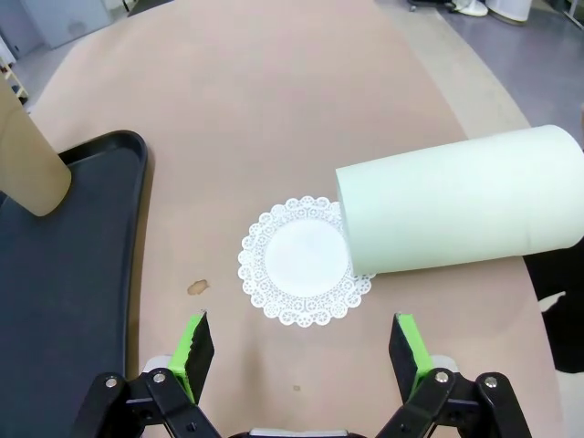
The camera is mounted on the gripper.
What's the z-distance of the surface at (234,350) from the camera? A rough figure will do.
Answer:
20cm.
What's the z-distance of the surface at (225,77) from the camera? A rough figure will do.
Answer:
36cm.
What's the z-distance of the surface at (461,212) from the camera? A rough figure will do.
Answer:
16cm.
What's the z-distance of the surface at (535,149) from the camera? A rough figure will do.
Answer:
15cm.
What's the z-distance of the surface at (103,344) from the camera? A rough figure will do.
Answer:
23cm.
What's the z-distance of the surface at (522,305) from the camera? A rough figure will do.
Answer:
17cm.
